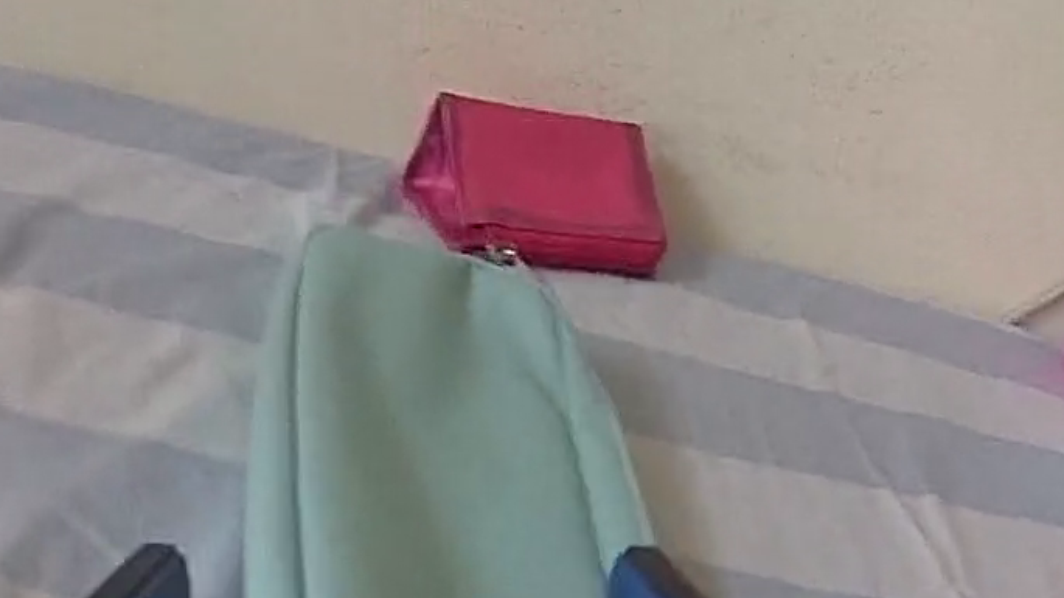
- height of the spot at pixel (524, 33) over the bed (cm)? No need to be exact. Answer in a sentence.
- It's 7 cm up.
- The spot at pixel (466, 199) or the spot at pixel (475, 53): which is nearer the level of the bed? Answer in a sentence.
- It's the spot at pixel (466, 199).
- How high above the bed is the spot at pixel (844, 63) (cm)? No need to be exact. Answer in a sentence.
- Its height is 10 cm.
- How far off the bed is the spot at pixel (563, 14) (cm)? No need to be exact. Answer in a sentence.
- Its height is 8 cm.
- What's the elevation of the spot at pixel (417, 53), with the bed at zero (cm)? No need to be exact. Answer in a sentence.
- It's 5 cm up.
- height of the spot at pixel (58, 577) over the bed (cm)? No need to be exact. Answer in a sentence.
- It's 0 cm up.
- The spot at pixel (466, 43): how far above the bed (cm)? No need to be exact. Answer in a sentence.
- Its height is 5 cm.
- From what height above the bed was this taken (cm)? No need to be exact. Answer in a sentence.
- It's 20 cm up.
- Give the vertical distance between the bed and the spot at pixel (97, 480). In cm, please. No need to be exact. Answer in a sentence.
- Its height is 0 cm.
